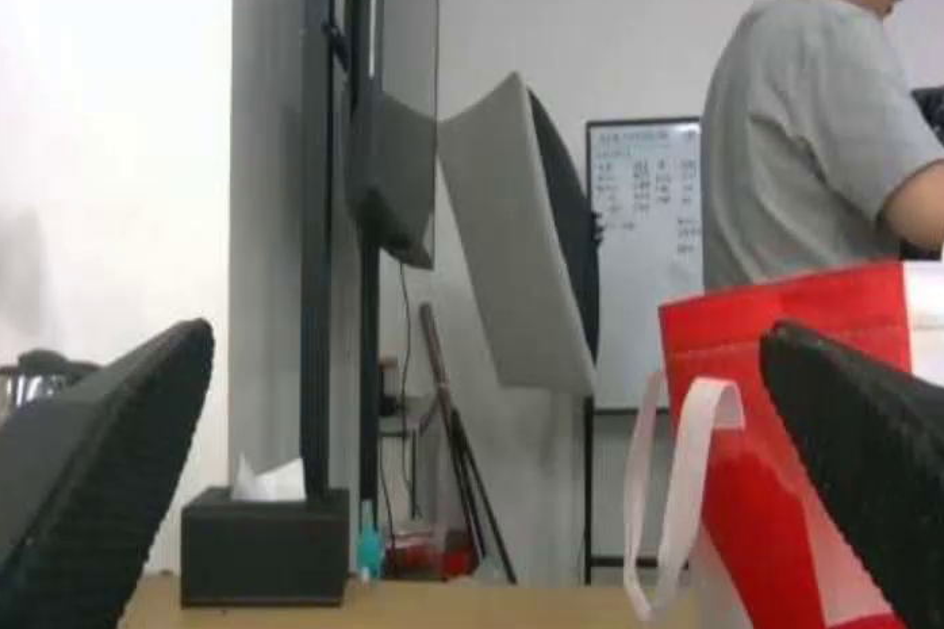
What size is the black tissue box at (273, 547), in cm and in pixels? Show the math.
Real size ≈ 20.5 cm
Edges: (181, 547), (348, 547)
Size in the image = 348 − 181 = 167 px
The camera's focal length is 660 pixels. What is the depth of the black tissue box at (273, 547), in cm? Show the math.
Distance from the camera = focal length × real size / size in the image = 660 × 20.5 / 167 = 81.0 cm
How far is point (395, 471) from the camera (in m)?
2.113
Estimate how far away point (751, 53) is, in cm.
114.7
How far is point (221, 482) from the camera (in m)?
0.935
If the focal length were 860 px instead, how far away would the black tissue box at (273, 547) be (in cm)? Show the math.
Distance from the camera = focal length × real size / size in the image = 860 × 20.5 / 167 = 105.6 cm
